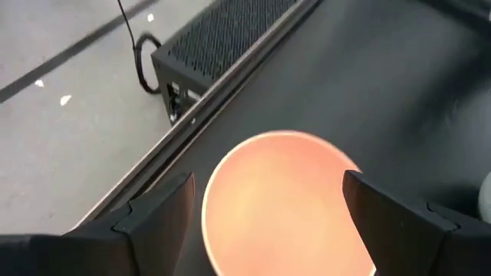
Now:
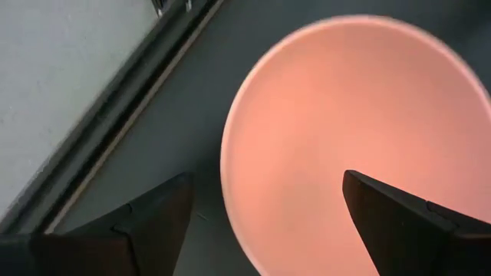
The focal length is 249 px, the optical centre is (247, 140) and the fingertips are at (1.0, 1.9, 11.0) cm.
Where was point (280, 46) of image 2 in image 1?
[243, 144]
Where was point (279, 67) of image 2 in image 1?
[243, 158]
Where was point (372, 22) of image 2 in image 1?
[297, 135]
